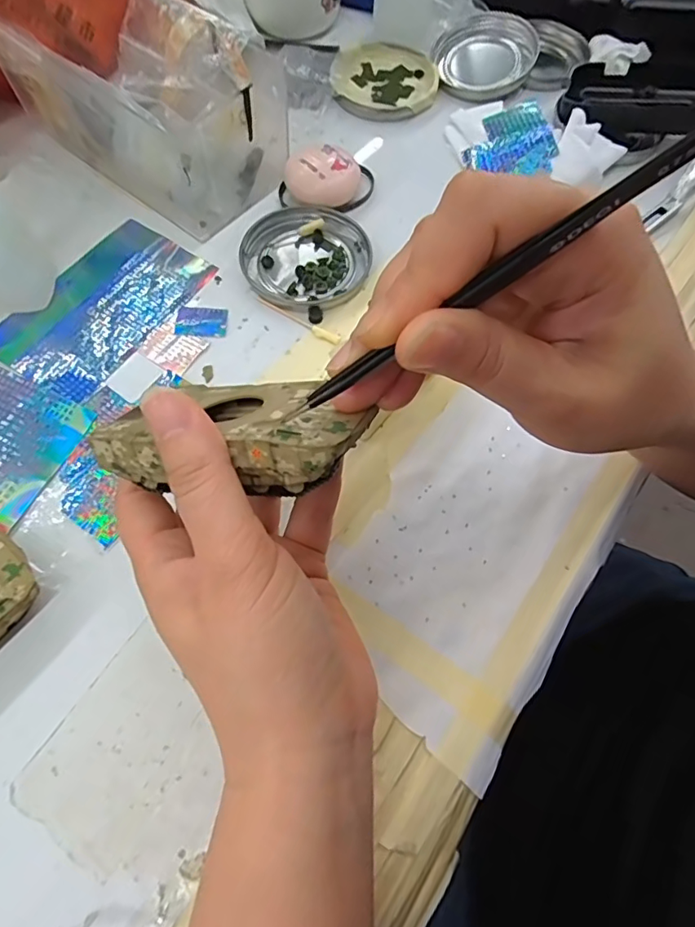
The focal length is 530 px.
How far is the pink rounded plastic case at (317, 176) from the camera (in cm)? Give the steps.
Opposite edges: (284, 176), (360, 176)
Physical span ≈ 5.0 cm
Span in the image = 360 - 284 = 76 px
Distance from the camera = focal length · physical span / span in the image = 530 · 5.0 / 76 = 34.9 cm
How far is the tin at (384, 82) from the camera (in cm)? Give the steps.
Opposite edges: (329, 81), (439, 81)
Physical span ≈ 8.3 cm
Span in the image = 439 - 329 = 110 px
Distance from the camera = focal length · physical span / span in the image = 530 · 8.3 / 110 = 40.0 cm
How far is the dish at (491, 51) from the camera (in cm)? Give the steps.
Opposite edges: (431, 55), (538, 55)
Physical span ≈ 8.2 cm
Span in the image = 538 - 431 = 107 px
Distance from the camera = focal length · physical span / span in the image = 530 · 8.2 / 107 = 40.6 cm
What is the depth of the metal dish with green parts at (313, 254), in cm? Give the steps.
Opposite edges: (238, 260), (372, 260)
Physical span ≈ 8.3 cm
Span in the image = 372 - 238 = 134 px
Distance from the camera = focal length · physical span / span in the image = 530 · 8.3 / 134 = 32.8 cm
